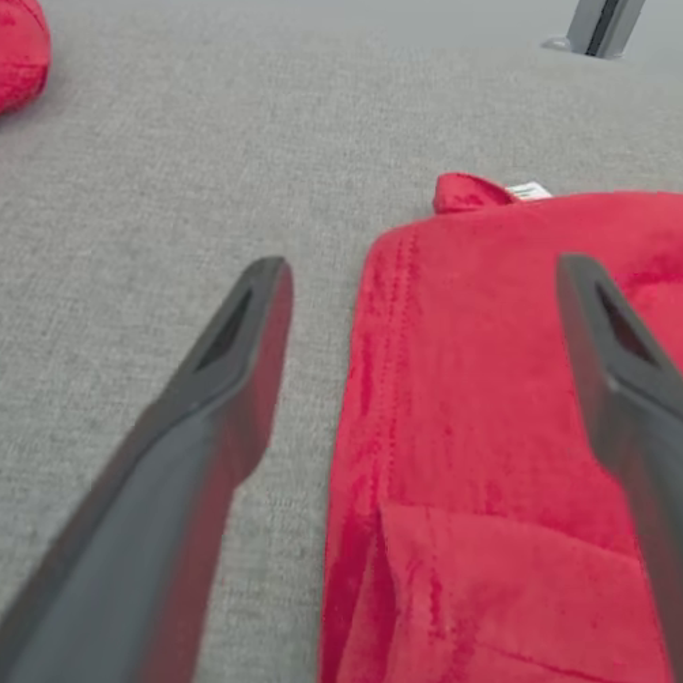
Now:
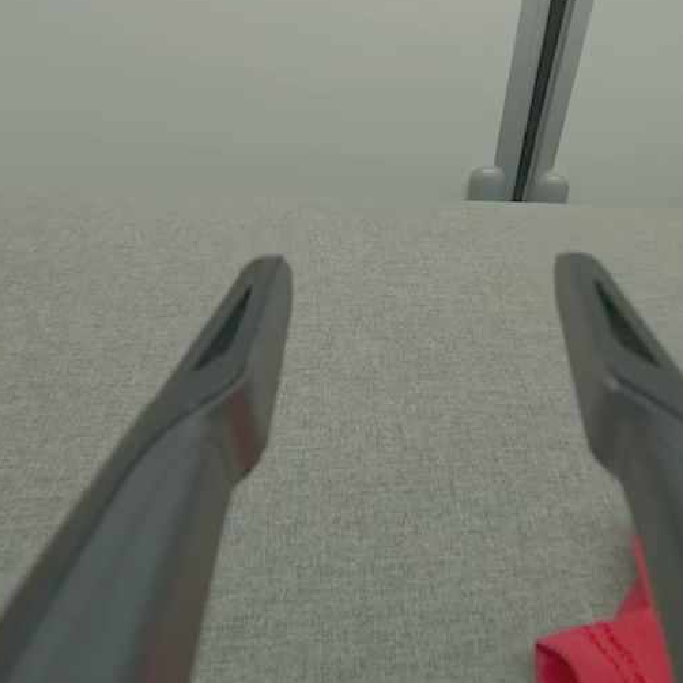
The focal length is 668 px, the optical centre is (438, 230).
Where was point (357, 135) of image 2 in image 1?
out of view
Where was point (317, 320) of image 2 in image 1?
[423, 110]
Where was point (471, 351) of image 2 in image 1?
[562, 154]
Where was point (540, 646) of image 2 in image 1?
hidden
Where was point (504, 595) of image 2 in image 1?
hidden
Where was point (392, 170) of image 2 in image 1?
[466, 29]
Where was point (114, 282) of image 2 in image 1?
[239, 54]
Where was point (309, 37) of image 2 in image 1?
out of view
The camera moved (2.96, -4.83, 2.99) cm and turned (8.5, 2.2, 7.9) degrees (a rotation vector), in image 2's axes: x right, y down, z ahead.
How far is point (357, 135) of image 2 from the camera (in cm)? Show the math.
Same point in image 1: out of view, so can't triangulate
Depth ≈ 72.1 cm
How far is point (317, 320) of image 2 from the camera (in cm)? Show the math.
Same point in image 1: (423, 110)
Lens distortion: small
Without the rotation = (423, 110) rotated by (-8.5, -2.2, -7.9) degrees = (388, 215)
Disparity in y = 215 − 320 = -105 px
Pixels from centre = 215 − 230 = -15 px
Depth = (focal length × move down − pixels from centre × move ahead) / disparity = (668 × (-4.83) − (-15) × 2.99) / (-105) = (-3226.44 − (-44.85)) / (-105) = -3181.59 / (-105) = 30.3 cm
